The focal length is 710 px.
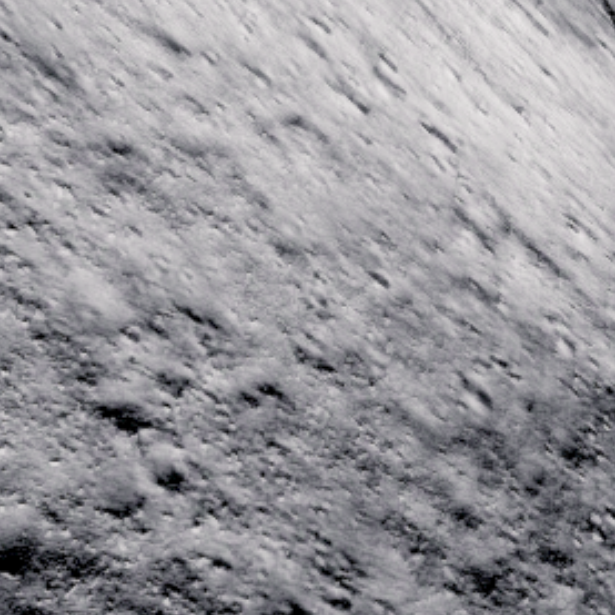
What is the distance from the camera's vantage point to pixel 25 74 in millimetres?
9960

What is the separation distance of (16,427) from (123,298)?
2.24 m

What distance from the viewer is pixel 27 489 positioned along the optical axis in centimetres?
753

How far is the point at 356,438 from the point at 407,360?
2232 millimetres

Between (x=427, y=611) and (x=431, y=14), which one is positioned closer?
(x=427, y=611)

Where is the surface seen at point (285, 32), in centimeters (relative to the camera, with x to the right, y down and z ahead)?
(-43, -582, 1473)

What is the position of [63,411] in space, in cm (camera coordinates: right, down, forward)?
(-264, 112, 819)

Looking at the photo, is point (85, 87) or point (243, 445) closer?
point (243, 445)

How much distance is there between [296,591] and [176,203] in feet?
18.7

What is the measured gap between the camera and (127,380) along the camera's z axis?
8.92 m

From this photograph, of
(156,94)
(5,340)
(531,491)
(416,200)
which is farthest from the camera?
(416,200)

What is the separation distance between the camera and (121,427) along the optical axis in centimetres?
859

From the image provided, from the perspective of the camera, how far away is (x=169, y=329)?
9688mm

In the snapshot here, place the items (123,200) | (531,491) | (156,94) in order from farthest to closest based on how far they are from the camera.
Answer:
(531,491) → (156,94) → (123,200)

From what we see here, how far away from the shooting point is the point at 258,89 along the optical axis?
13.4 metres

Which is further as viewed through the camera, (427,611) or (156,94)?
(156,94)

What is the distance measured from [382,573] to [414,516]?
3.98 feet

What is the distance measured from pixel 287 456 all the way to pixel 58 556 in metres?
3.35

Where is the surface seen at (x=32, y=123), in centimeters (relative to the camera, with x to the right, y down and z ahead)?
(-361, -248, 971)

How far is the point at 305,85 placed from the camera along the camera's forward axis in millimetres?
14458

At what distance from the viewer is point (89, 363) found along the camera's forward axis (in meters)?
8.70

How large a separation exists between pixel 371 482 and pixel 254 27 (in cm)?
911

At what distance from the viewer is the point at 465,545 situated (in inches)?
441
